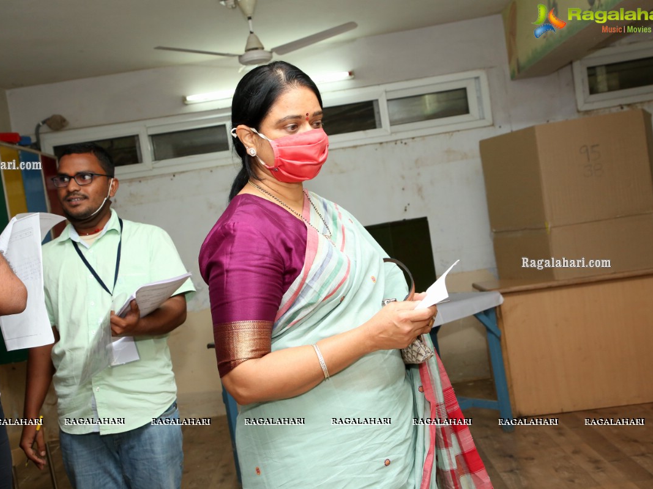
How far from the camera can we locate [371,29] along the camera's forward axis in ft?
14.2

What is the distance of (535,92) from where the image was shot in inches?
177

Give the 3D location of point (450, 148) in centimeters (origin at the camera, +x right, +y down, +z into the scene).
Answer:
(95, -74, 453)

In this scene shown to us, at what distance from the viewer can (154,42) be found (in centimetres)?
393

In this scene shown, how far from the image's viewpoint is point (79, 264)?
5.95 feet

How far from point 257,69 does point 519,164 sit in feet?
9.45

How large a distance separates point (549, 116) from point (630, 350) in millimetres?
1899

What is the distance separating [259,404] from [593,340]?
9.65 feet

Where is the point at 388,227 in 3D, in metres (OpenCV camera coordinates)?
(0.40, -0.11, 3.76)

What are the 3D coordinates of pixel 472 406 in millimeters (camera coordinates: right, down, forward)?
(892, 992, 3594)

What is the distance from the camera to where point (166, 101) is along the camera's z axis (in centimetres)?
454

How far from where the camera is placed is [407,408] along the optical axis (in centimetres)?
119

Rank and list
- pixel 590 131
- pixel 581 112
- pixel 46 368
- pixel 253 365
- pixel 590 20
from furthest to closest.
pixel 581 112
pixel 590 131
pixel 590 20
pixel 46 368
pixel 253 365

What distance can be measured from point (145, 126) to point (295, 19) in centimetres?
149

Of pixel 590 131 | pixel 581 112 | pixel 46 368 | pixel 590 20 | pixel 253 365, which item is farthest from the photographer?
pixel 581 112

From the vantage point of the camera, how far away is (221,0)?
3272mm

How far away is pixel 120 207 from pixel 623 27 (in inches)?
143

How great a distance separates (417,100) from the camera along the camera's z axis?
4562 millimetres

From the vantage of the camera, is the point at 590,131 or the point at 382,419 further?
the point at 590,131

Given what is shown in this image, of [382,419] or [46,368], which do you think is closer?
[382,419]

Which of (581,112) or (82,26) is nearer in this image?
(82,26)

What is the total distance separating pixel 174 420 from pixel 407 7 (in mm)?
3227

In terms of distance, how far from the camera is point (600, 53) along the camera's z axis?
4435mm
